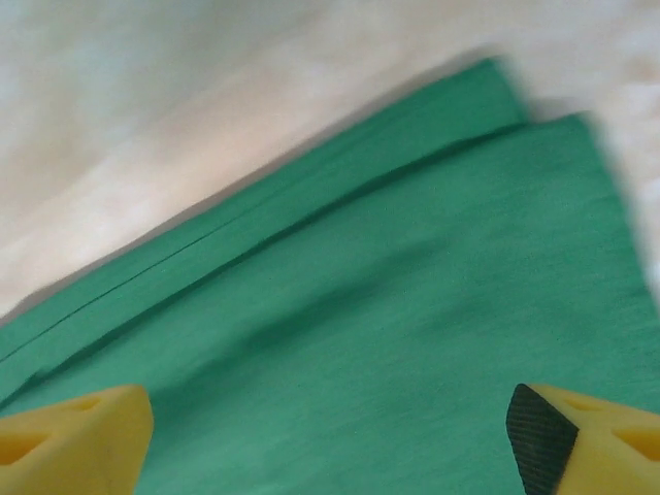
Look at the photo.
[INFO] Euclidean distance to the cloth located at (331, 334) from fingertips: 7.7 centimeters
